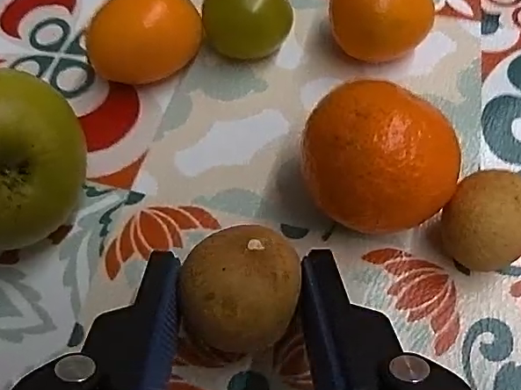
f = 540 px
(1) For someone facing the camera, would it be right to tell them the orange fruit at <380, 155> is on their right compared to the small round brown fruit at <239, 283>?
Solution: No
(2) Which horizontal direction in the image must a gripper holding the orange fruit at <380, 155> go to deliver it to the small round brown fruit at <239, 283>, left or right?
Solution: Left
